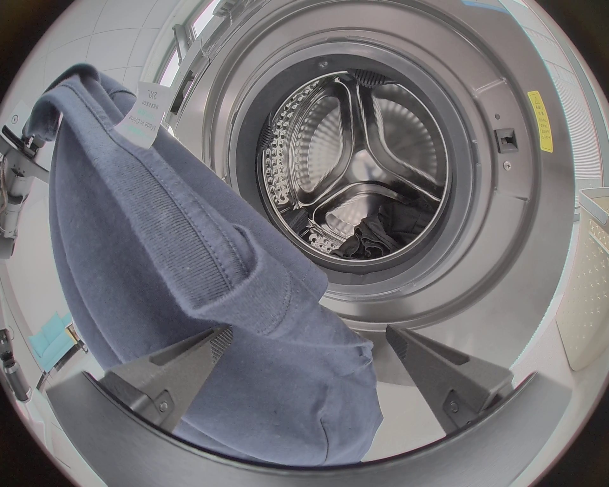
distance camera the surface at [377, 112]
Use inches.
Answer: 12.4 in
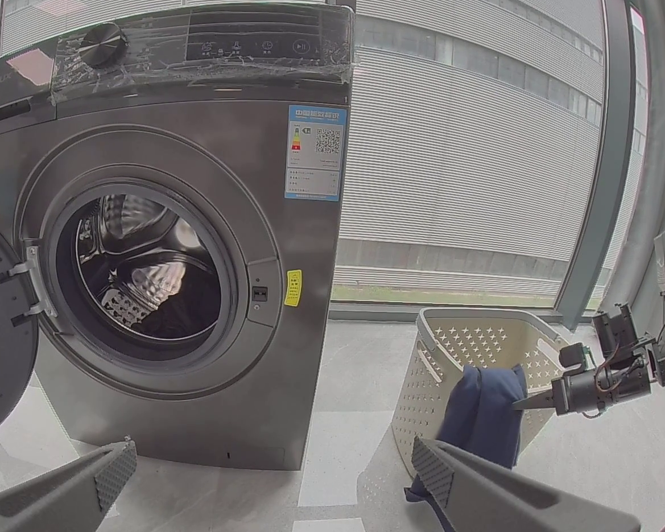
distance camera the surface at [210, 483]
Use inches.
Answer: 20.0 in
